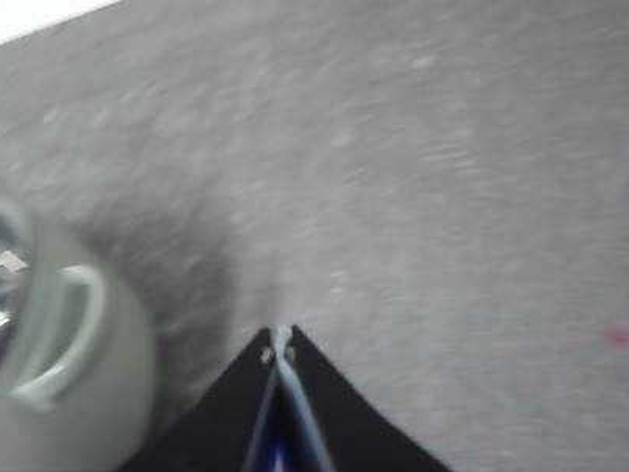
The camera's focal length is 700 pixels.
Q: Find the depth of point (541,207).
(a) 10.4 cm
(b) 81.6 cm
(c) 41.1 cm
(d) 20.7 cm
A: (c) 41.1 cm
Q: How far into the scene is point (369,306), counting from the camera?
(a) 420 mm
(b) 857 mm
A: (a) 420 mm
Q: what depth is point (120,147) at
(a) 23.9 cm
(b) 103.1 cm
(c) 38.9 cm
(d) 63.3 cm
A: (d) 63.3 cm
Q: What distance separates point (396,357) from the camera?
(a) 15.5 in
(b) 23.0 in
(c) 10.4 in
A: (a) 15.5 in
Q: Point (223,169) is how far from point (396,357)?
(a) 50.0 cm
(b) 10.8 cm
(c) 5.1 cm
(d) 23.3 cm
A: (d) 23.3 cm
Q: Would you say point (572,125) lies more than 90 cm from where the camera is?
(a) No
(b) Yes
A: (a) No
